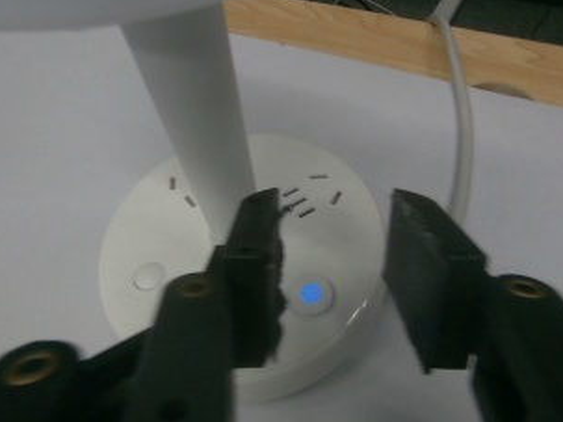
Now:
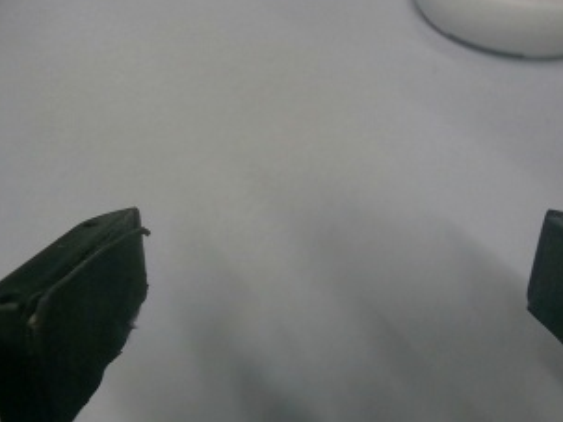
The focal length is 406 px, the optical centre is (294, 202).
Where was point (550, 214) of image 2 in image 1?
on the gripper
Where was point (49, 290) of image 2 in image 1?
on the gripper
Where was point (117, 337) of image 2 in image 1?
on the gripper
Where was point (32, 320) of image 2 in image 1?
on the gripper
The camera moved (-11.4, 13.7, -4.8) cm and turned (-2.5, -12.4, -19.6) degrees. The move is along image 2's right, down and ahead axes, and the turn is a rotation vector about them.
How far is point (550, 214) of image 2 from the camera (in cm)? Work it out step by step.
Match in image 1: it moves with the camera, so can't triangulate
Estimated depth: about 8.1 cm
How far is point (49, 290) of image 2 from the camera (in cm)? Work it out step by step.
Match in image 1: it moves with the camera, so can't triangulate
Estimated depth: about 5.9 cm
